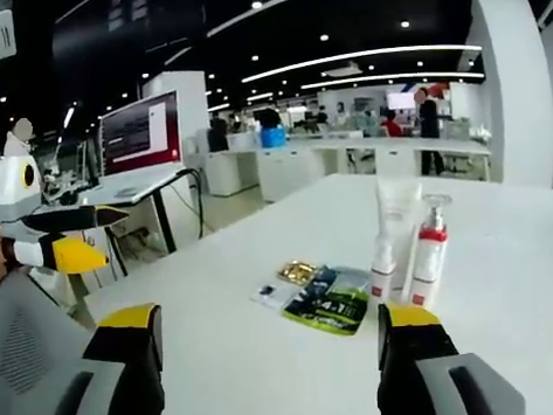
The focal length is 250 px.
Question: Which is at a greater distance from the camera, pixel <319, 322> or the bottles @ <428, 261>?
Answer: pixel <319, 322>

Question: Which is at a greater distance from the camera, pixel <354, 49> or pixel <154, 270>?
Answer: pixel <354, 49>

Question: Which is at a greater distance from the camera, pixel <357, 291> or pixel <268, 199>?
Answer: pixel <268, 199>

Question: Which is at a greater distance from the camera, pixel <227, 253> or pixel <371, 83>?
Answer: pixel <371, 83>

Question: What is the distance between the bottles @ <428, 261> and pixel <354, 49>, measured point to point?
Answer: 5002 millimetres

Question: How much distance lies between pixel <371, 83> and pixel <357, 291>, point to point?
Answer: 5656 millimetres

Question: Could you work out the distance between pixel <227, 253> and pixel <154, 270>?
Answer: 175 millimetres

